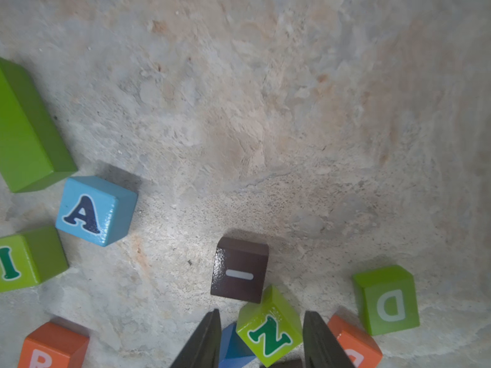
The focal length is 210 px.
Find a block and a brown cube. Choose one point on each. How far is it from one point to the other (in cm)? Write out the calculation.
Block: at (13, 123), depth ≈ 11.4 cm
Brown cube: at (242, 257), depth ≈ 11.9 cm
Gap across the image ≈ 14.1 cm
Depth gap = 11.9 - 11.4 = 0.5 cm
Straight-line distance = √(gap across the image² + depth gap²) = √(14.1² + 0.5²) = 14.1 cm
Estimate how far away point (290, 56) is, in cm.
11.9
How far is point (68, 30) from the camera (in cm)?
12.1
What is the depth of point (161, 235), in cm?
13.5
